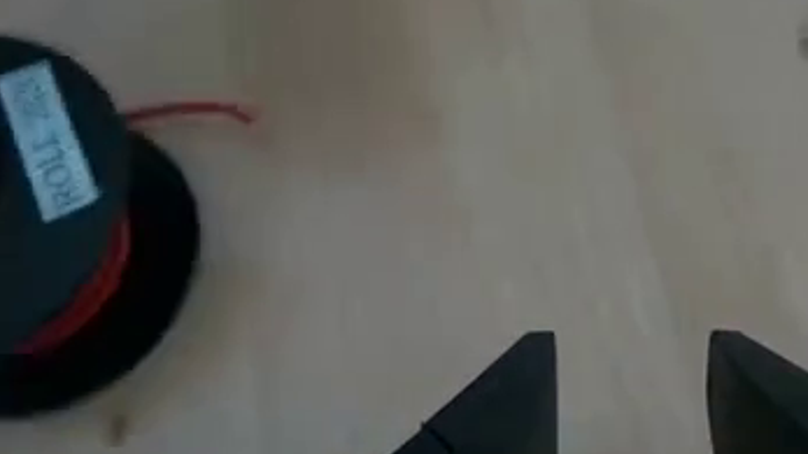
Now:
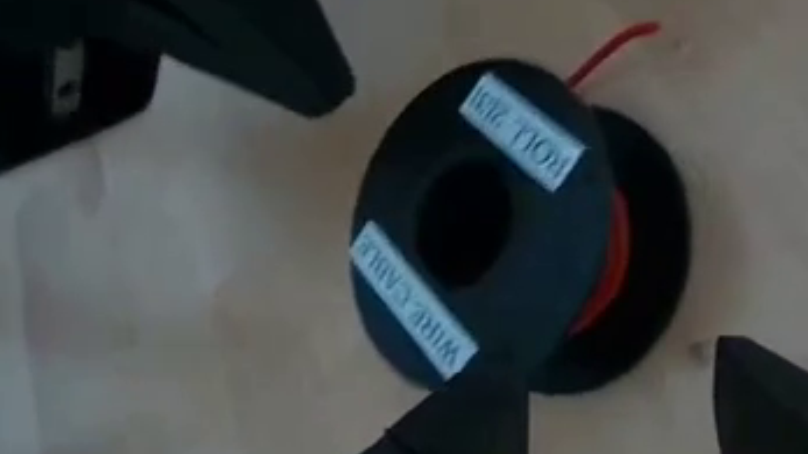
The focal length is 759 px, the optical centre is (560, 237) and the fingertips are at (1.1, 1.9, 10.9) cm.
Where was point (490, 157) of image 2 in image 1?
out of view
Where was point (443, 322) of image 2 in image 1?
out of view
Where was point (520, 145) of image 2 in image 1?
[40, 156]
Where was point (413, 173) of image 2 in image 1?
out of view
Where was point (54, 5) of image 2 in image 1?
out of view
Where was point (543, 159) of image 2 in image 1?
[55, 183]
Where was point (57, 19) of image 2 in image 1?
out of view
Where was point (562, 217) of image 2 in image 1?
[39, 250]
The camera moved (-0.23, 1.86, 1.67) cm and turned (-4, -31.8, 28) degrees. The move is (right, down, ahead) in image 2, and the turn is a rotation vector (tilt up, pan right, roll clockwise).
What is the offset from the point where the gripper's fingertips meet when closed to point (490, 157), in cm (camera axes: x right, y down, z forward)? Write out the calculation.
Match in image 1: out of view, so can't triangulate
Estimated depth ≈ 14.7 cm
Right of the camera = (x - centre x) × depth / focal length = (490 - 560) × 14.7 / 759 = -1.4 cm
Down from the camera = (y - centre y) × depth / focal length = (157 - 237) × 14.7 / 759 = -1.5 cm
Offset = (right, down, depth) - fingertips = (-1.4, -1.5, 14.7) - (1.1, 1.9, 10.9) = (-2.5, -3.4, 3.8) cm
Between the fingers? no
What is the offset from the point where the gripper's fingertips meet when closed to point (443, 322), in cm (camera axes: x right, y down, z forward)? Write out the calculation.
Match in image 1: out of view, so can't triangulate
Estimated depth ≈ 14.7 cm
Right of the camera = (x - centre x) × depth / focal length = (443 - 560) × 14.7 / 759 = -2.3 cm
Down from the camera = (y - centre y) × depth / focal length = (322 - 237) × 14.7 / 759 = 1.6 cm
Offset = (right, down, depth) - fingertips = (-2.3, 1.6, 14.7) - (1.1, 1.9, 10.9) = (-3.4, -0.3, 3.8) cm
Between the fingers? no
